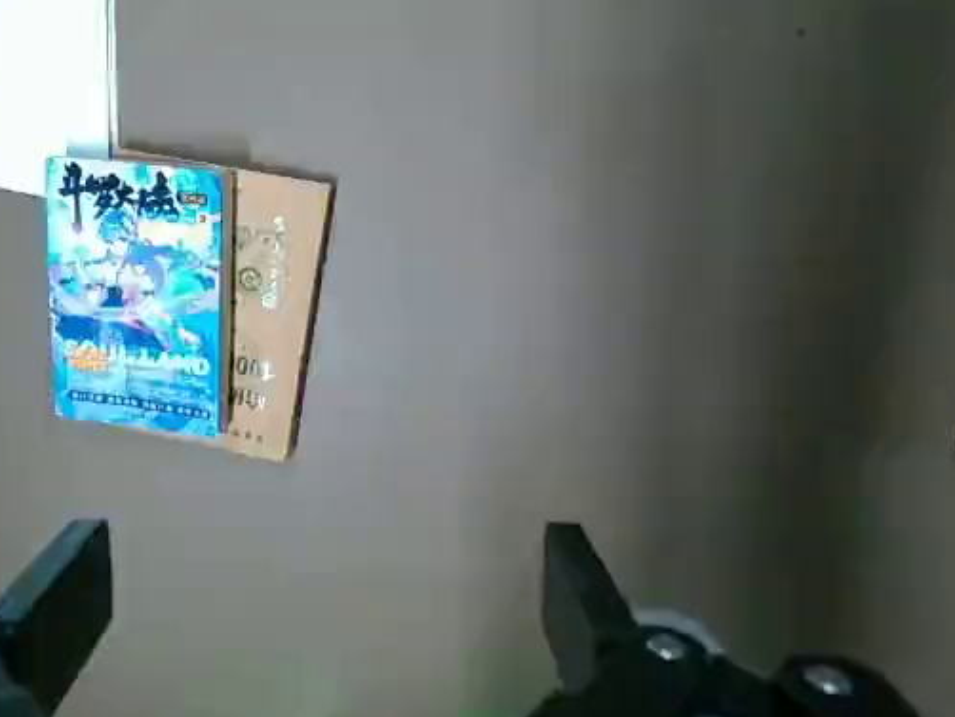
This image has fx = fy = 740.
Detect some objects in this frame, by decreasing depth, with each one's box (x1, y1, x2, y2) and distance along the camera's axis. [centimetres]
- brown book: [217, 169, 331, 462]; 56.5 cm
- blue comic book: [46, 158, 232, 439]; 55.8 cm

